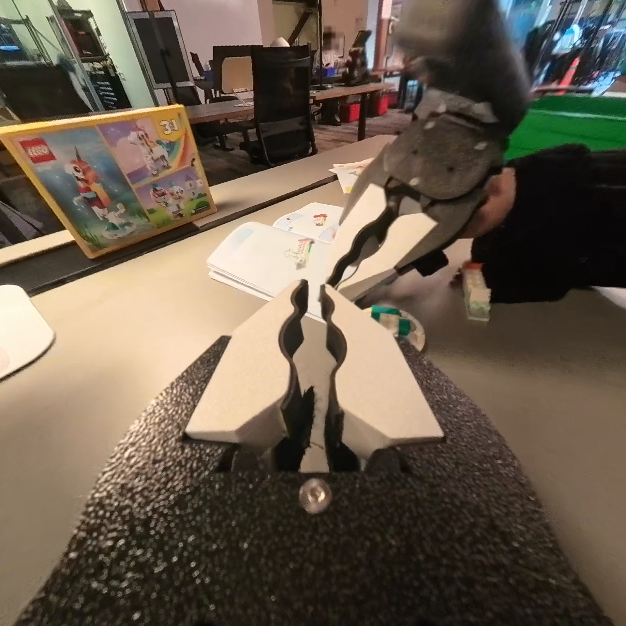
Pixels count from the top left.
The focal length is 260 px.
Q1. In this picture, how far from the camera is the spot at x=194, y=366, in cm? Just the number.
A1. 8.3

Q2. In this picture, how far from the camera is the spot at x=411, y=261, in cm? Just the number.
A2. 18.4

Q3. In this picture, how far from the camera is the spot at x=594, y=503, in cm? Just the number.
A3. 14.1

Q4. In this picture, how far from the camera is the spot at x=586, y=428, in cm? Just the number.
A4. 16.9

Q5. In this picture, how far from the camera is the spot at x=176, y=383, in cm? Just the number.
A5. 7.7

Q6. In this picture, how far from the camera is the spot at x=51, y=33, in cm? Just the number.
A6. 373.9

